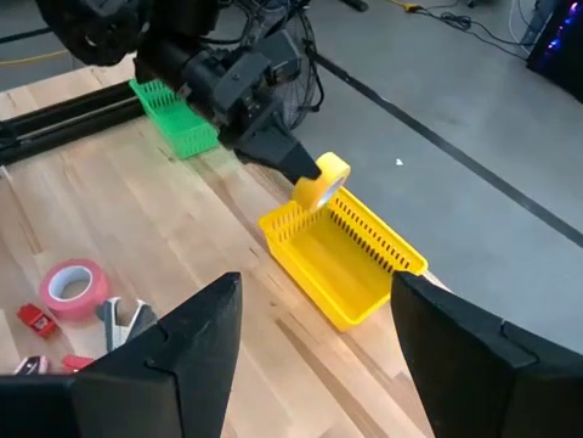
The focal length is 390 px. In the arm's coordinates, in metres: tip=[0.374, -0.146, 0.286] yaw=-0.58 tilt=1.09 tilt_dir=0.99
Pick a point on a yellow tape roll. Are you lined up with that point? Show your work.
Yellow tape roll: at (315, 190)
Spot straight below the gripper: below the picture
Offset right in the picture ~ 0.017 m
Offset up in the picture ~ 0.223 m
Picture right, in the arm's axes = (cos(yaw), sin(yaw)) = (cos(-0.58), sin(-0.58)) = (0.836, -0.548)
Picture up, in the arm's axes = (-sin(yaw), cos(yaw)) = (0.548, 0.836)
Move = offset right * picture right + offset up * picture up = 0.017 * (0.836, -0.548) + 0.223 * (0.548, 0.836) = (0.136, 0.177) m
Goal = tip + move = (0.374, -0.146) + (0.136, 0.177) = (0.510, 0.031) m
Length of the move = sqrt(0.136**2 + 0.177**2) = 0.223 m
Lined up (within 0.02 m)? 0.223 >= 0.02, so no
